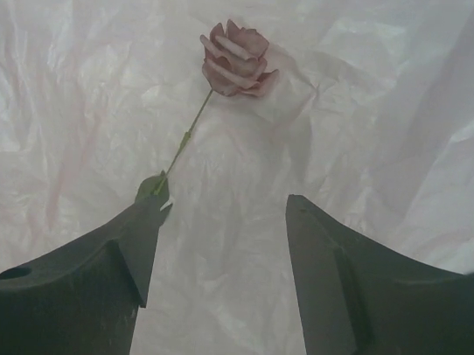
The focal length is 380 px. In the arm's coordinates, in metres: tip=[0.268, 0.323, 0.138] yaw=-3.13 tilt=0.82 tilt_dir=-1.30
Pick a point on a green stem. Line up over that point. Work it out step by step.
Green stem: pixel (189, 133)
Where the gripper would land: (266, 167)
Gap right in the image ≈ -0.055 m
Gap up in the image ≈ 0.024 m
Image right, in the arm's axes = (cos(yaw), sin(yaw)) = (cos(-3.13), sin(-3.13)) = (-1.000, -0.012)
Image up, in the arm's axes = (-sin(yaw), cos(yaw)) = (0.012, -1.000)
Move = gap right × image right + gap up × image up = -0.055 × (-1.000, -0.012) + 0.024 × (0.012, -1.000) = (0.055, -0.023) m
New position = tip + move = (0.268, 0.323) + (0.055, -0.023) = (0.323, 0.300) m
Length of the move = √(0.055² + (-0.023)²) = 0.060 m
Lined up already (within 0.02 m)? 0.060 ≥ 0.02, so no
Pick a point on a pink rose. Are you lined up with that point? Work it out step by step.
Pink rose: pixel (235, 65)
Where the gripper would land: (266, 167)
Gap right in the image ≈ -0.011 m
Gap up in the image ≈ 0.064 m
Image right, in the arm's axes = (cos(yaw), sin(yaw)) = (cos(-3.13), sin(-3.13)) = (-1.000, -0.012)
Image up, in the arm's axes = (-sin(yaw), cos(yaw)) = (0.012, -1.000)
Move = gap right × image right + gap up × image up = -0.011 × (-1.000, -0.012) + 0.064 × (0.012, -1.000) = (0.012, -0.064) m
New position = tip + move = (0.268, 0.323) + (0.012, -0.064) = (0.280, 0.259) m
Length of the move = √(0.012² + (-0.064)²) = 0.065 m
Lined up (within 0.02 m)? 0.065 ≥ 0.02, so no
